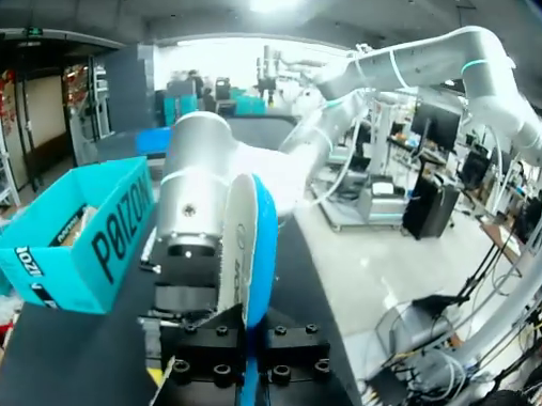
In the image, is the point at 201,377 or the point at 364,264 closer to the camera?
the point at 201,377

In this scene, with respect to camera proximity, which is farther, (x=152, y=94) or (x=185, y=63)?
(x=185, y=63)

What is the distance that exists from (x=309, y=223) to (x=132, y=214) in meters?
1.652

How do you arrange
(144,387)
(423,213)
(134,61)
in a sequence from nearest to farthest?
(144,387) → (134,61) → (423,213)

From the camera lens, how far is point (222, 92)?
10.256 feet

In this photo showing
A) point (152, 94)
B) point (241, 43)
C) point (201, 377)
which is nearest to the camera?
point (201, 377)

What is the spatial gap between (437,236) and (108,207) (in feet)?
8.777

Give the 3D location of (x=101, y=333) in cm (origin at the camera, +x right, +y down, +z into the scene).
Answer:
(-28.1, 21.3, 24.9)

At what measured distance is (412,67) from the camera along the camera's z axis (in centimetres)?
33.1

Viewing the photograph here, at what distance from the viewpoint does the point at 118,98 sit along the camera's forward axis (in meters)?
1.373

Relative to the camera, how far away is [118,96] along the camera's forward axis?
1.363 meters

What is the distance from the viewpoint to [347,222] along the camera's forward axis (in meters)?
1.885

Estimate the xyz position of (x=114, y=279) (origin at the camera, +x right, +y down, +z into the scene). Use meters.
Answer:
(-0.298, 0.141, 0.340)

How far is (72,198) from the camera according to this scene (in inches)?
20.12

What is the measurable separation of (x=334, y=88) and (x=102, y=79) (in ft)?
15.095

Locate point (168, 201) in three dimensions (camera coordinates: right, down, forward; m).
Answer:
(-0.127, -0.004, 0.263)

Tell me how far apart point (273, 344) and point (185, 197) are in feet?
0.742

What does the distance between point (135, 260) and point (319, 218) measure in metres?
1.800

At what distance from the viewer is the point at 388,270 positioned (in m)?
1.496

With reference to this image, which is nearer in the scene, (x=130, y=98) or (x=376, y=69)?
(x=376, y=69)

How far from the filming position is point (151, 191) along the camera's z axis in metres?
0.603

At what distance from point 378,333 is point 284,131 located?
1630 mm

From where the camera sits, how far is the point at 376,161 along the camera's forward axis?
1.994 m
